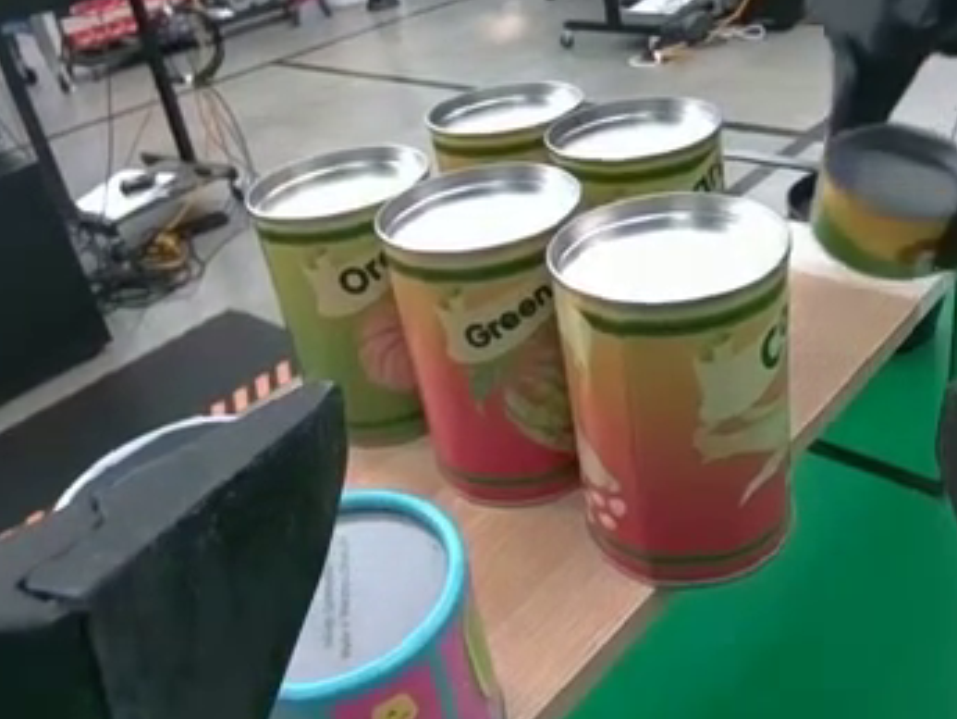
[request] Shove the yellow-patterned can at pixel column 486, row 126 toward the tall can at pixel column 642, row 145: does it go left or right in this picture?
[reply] right
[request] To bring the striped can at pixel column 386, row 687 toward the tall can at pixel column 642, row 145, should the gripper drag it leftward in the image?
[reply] no
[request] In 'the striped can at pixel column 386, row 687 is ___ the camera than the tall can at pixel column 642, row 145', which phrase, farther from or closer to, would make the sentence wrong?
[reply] farther from
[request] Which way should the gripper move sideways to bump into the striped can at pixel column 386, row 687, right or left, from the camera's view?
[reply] left
